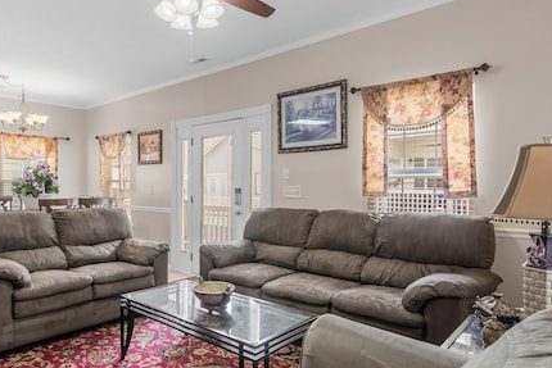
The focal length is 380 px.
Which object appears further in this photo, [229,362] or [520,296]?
[520,296]

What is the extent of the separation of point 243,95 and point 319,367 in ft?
12.2

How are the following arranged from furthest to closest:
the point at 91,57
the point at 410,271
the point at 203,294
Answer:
1. the point at 91,57
2. the point at 410,271
3. the point at 203,294

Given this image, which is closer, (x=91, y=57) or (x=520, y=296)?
(x=520, y=296)

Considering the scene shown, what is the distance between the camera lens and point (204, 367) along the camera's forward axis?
8.16 ft

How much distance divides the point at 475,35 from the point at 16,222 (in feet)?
13.5

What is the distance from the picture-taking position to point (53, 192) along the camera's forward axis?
4.46 m

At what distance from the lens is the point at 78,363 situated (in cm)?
244

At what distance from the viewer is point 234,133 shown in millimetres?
4691

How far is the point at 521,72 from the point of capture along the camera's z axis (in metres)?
3.08

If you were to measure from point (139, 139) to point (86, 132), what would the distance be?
174 centimetres

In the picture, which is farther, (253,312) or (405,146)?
(405,146)

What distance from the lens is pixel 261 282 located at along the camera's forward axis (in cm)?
305

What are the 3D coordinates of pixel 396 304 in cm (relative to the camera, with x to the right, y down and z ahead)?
(73, 75, 248)

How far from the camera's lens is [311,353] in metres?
1.46

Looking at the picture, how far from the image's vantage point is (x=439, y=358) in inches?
50.8

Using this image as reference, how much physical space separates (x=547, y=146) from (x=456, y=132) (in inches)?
64.7

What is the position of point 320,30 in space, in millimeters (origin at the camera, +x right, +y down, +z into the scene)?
(416, -1528, 3933)

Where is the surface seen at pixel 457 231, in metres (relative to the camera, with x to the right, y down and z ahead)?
(1.28, 0.34, 2.94)

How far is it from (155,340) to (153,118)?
3665mm

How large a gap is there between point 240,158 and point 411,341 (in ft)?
11.4

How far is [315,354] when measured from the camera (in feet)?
4.74

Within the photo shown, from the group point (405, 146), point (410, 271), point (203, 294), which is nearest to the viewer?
point (203, 294)
